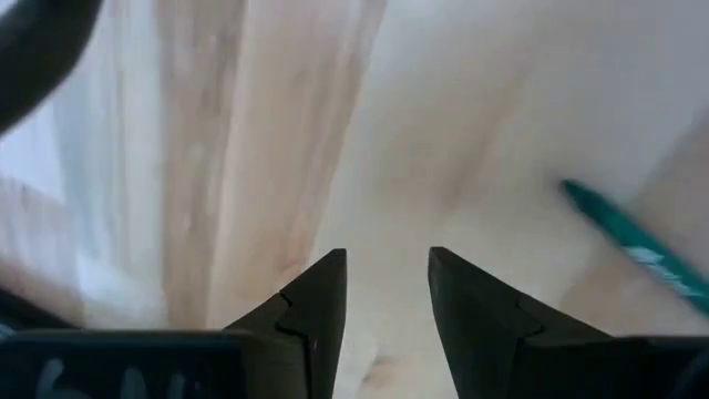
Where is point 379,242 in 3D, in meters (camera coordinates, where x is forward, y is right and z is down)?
(0.141, 0.009, 0.015)

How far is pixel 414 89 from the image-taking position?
111 mm

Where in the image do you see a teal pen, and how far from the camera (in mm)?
(637, 249), 111 mm

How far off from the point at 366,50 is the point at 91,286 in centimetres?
22.5

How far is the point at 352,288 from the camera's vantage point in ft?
0.512

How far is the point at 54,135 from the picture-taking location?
17.0cm

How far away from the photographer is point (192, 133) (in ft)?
0.474

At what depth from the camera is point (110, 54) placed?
13.9cm

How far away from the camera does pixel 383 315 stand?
15.8 cm

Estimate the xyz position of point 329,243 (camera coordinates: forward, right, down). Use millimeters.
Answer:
(149, -11, 16)

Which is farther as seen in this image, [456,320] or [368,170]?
[368,170]

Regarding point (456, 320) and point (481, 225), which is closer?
point (456, 320)

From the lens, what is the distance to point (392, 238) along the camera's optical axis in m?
0.138

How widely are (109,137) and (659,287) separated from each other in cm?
22.2

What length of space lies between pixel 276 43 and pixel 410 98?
4.8 centimetres

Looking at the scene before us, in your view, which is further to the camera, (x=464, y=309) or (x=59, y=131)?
(x=59, y=131)

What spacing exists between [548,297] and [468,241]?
3.6 centimetres

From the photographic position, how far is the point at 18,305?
25.7 centimetres
